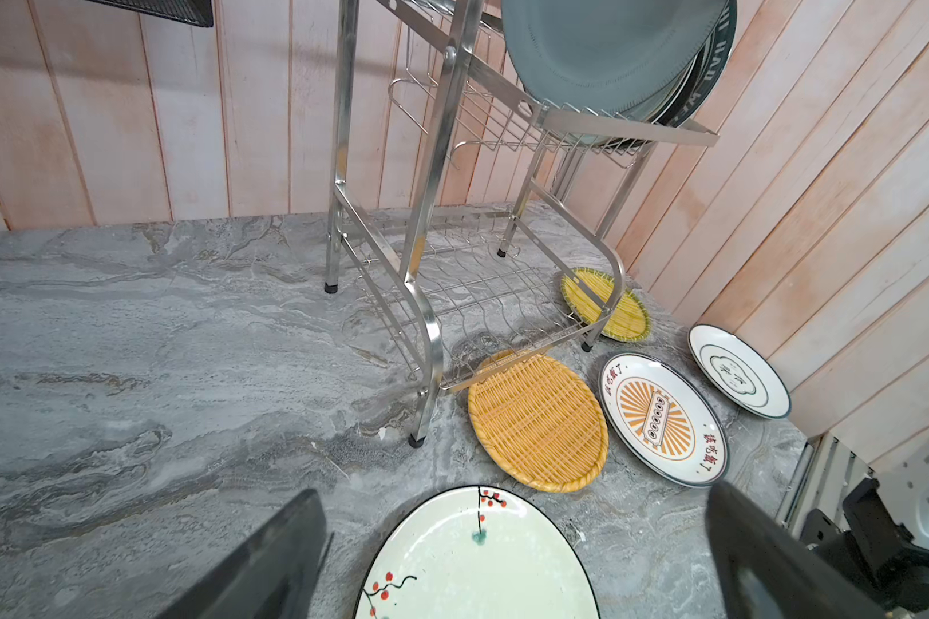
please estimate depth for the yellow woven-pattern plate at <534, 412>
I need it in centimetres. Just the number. 47.0
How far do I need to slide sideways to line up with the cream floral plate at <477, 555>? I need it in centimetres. 3.0 to the left
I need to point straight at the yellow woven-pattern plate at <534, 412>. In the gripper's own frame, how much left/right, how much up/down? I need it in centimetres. 3.0 to the right; 25.1 down
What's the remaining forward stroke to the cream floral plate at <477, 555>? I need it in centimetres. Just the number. 14.5
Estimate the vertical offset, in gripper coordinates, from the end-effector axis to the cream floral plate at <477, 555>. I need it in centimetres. 26.5 down
